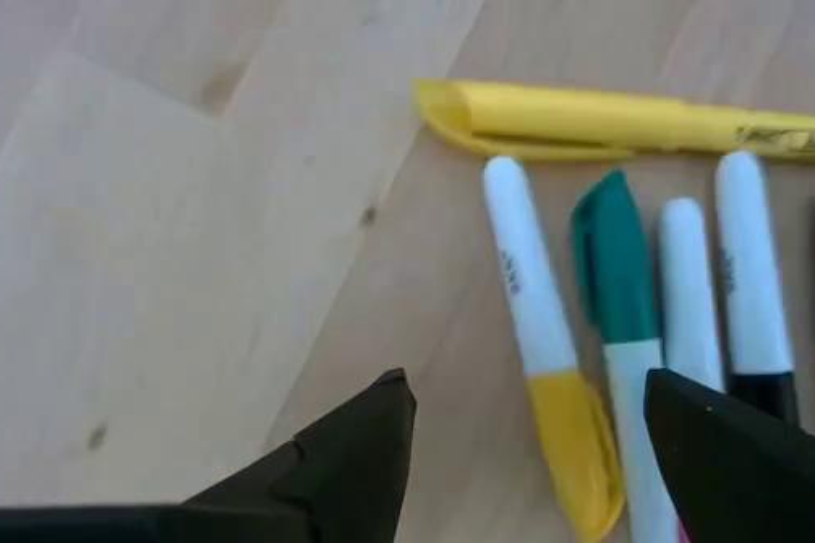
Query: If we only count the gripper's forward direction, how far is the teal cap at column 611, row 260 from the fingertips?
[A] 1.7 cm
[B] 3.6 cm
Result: A
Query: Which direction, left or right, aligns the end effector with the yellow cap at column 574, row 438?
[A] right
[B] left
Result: A
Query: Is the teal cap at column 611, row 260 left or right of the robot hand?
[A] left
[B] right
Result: B
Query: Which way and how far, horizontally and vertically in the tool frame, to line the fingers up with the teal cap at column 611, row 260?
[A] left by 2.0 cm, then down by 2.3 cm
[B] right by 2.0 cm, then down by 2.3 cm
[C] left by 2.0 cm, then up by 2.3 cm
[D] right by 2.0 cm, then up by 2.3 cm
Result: D
